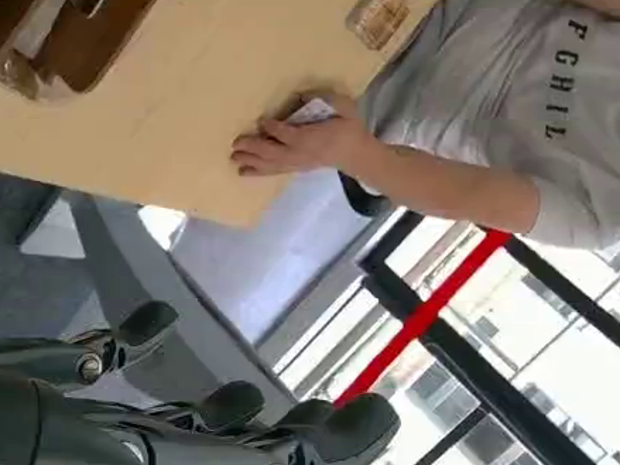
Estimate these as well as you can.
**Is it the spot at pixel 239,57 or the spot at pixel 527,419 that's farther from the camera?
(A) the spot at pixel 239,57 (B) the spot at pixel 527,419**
(B)

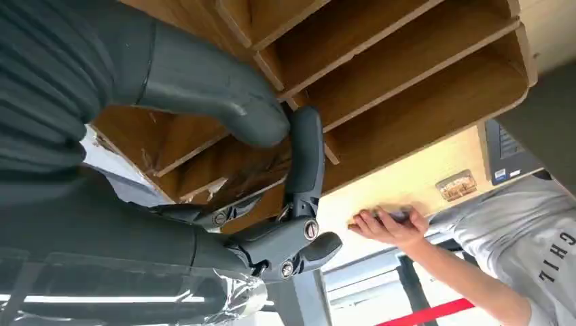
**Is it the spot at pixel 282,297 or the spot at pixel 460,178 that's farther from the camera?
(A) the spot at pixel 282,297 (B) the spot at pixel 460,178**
(A)

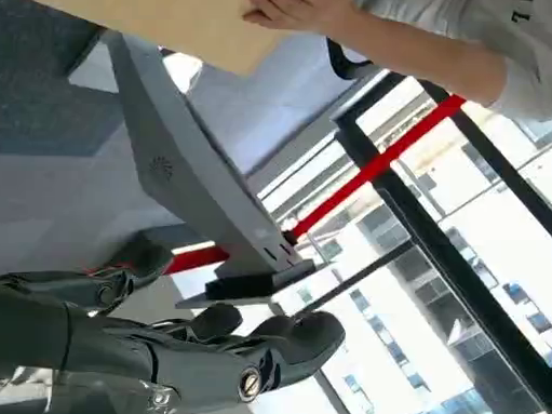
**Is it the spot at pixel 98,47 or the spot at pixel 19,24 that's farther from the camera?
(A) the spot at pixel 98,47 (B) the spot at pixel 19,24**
(A)

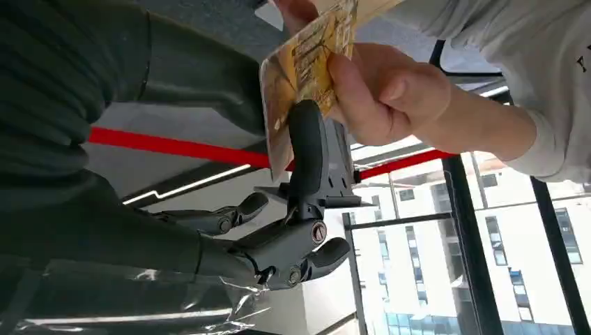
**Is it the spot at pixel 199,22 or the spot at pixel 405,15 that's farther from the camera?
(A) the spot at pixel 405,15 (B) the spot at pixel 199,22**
(B)

